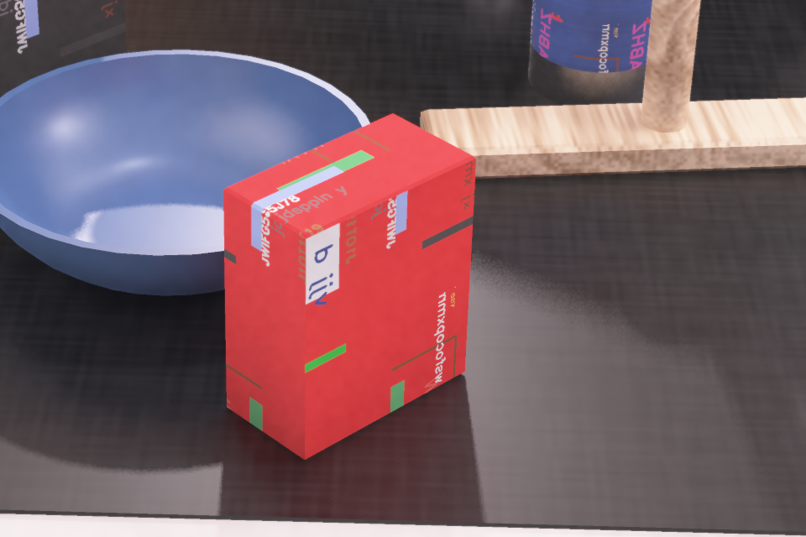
Has the surface at <626, 446> got more than 100 cm of space between it and the camera?
=> No
What's the z-distance of the box at <347, 282> from the camera, in centimetres?
=> 60.8 cm
Need depth of the bowl at <151, 159> from the camera. (in centimetres)
=> 74.8 cm
Where along the depth axis is the surface at <45, 59>, counting from the camera, in centimetres?
=> 78.3 cm
From this vantage point, how far off is the surface at <627, 110>, in centimetres?
=> 77.5 cm
